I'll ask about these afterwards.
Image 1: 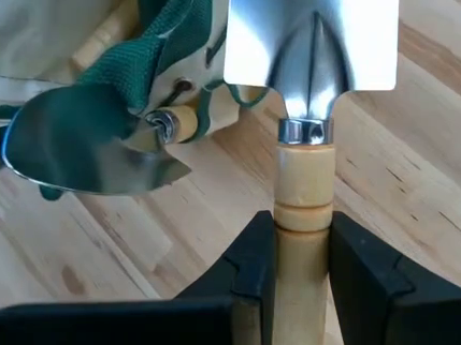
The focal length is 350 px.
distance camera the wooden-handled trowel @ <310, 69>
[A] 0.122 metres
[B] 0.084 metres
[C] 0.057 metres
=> B
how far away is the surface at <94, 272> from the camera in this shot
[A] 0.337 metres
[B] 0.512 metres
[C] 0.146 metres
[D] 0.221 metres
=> A
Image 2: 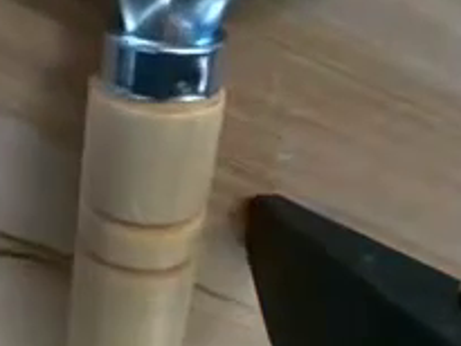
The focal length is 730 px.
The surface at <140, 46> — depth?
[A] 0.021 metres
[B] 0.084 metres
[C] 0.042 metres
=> B
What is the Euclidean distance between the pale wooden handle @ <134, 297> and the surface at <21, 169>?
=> 0.022 metres
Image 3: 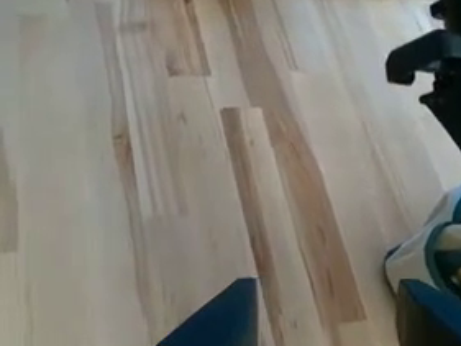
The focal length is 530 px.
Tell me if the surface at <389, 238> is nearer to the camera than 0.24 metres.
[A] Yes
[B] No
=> B
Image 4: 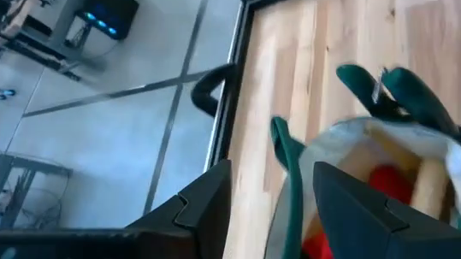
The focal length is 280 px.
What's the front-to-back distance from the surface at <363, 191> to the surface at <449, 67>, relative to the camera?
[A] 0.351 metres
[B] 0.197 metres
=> B
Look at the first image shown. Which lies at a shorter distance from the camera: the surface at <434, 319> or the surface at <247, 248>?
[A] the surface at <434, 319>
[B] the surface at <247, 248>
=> A
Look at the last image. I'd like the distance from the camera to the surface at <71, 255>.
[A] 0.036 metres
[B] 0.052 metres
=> A
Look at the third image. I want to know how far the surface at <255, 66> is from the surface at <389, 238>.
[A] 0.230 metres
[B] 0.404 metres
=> A
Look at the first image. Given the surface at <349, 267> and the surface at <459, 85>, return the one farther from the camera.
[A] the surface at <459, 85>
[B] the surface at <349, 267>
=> A
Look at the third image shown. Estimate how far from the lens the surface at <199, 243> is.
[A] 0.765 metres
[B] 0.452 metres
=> B
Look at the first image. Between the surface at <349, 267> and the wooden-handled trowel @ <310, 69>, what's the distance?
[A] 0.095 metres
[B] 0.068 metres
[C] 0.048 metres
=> C
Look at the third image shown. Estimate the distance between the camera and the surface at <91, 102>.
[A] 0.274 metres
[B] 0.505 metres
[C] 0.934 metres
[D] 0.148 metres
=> B
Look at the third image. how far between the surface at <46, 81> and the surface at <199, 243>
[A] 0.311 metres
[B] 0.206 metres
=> B
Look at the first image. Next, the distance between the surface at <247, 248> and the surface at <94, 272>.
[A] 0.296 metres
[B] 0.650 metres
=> A
